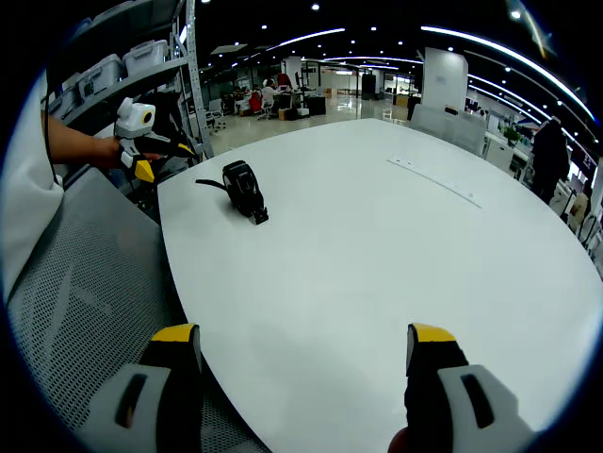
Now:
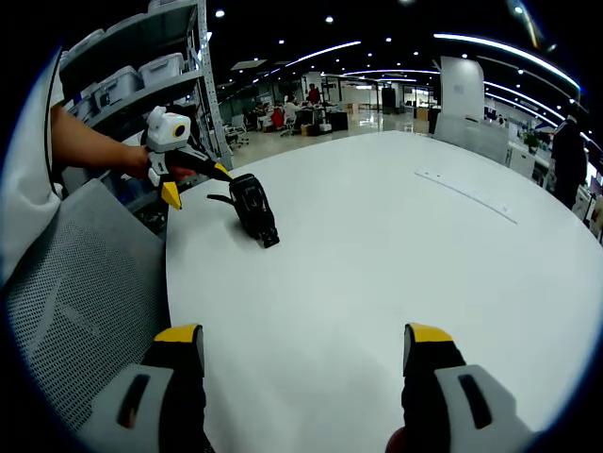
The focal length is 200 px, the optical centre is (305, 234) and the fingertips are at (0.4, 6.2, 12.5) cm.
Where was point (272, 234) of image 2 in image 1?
[262, 212]
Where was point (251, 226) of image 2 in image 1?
[243, 206]
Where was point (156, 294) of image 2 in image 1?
[160, 275]
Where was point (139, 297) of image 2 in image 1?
[147, 278]
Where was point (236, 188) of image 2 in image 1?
[230, 173]
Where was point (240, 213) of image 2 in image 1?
[232, 195]
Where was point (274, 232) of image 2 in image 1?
[264, 210]
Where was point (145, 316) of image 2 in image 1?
[154, 295]
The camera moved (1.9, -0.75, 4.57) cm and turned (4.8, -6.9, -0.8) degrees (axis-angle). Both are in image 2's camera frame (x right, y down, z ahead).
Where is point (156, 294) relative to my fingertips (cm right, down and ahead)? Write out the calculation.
In image 1: (160, 275)
Lens distortion: too large to triangulate
Depth ≈ 22.8 cm
Right of the camera ≈ -22.2 cm
Down from the camera ≈ 9.1 cm
From the fingertips = (right, down, depth) - fingertips = (-22.2, 9.1, 22.8) - (0.4, 6.2, 12.5) = (-22.6, 2.9, 10.3) cm
If I closed now, would that point be between the fingertips? no
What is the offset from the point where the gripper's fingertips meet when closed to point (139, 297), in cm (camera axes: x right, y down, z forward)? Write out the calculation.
In image 1: (147, 278)
Lens distortion: too large to triangulate
Depth ≈ 18.8 cm
Right of the camera ≈ -22.1 cm
Down from the camera ≈ 8.5 cm
From the fingertips = (right, down, depth) - fingertips = (-22.1, 8.5, 18.8) - (0.4, 6.2, 12.5) = (-22.5, 2.3, 6.3) cm
If I closed now, would that point be between the fingertips? no
